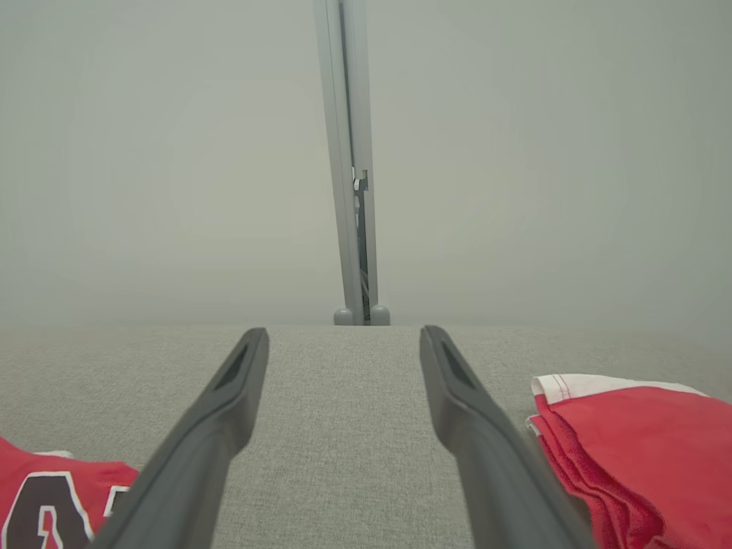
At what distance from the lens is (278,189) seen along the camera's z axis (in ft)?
2.265

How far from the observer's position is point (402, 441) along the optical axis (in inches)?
10.76

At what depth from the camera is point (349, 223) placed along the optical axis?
2.321 feet

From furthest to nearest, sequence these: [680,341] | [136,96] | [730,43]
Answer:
[136,96] > [730,43] > [680,341]

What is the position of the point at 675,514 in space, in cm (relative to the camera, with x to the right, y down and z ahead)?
(14.3, 11.0, 16.9)

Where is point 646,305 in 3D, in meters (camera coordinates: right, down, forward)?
(0.497, 0.056, 0.697)

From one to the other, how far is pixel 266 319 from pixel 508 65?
0.617 m

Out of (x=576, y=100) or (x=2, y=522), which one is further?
(x=576, y=100)

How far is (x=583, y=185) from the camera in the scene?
2.095 ft

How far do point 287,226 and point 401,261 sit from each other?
22.7 cm

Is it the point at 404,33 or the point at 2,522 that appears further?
the point at 404,33

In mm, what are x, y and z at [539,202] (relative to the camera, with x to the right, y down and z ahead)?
(284, -118, 657)

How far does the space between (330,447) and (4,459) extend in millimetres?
200

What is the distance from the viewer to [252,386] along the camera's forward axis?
3.44 inches

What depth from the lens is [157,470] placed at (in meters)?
0.060

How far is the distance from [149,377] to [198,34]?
55.1cm

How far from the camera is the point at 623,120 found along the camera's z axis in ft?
1.962

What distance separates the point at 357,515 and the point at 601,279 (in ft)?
2.114

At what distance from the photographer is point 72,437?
11.30 inches

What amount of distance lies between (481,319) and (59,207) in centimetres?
88.7

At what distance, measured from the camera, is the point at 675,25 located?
1.799 feet

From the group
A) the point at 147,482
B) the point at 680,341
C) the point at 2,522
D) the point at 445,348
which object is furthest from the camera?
the point at 680,341

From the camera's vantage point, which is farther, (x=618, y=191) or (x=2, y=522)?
(x=618, y=191)
